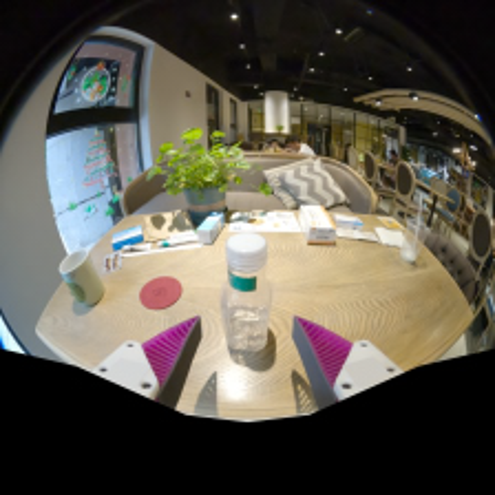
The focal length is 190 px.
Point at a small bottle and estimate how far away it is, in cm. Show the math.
Position in the image: (246, 297)
Endpoints: (224, 292), (270, 292)
Span in pixels = 270 − 224 = 46 px
Physical span ≈ 5.1 cm
Distance = focal length × physical span / span in pixels = 190 × 5.1 / 46 = 21.1 cm
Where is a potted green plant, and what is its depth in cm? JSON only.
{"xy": [204, 175], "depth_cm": 49.0}
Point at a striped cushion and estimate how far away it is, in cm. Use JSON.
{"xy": [310, 184], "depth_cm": 123.2}
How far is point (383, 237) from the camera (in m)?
0.51
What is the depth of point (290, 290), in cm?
34.7
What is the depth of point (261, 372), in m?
0.21
